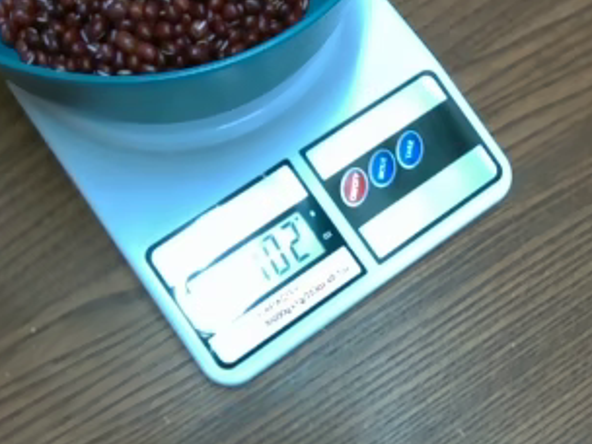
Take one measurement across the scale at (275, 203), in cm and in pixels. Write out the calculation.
True size ≈ 15.1 cm
Edge pixels: (117, 243), (417, 37)
Apparent size = √((417 − 117)² + (243 − 37)²) = 364 px
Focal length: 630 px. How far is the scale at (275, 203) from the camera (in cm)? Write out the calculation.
Distance = focal length × true size ÷ apparent size = 630 × 15.1 ÷ 364 = 26.1 cm
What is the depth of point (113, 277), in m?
0.26
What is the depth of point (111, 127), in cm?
22.5
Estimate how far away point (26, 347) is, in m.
0.25
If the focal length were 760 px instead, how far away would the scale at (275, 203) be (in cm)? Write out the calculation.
Distance = focal length × true size ÷ apparent size = 760 × 15.1 ÷ 364 = 31.5 cm
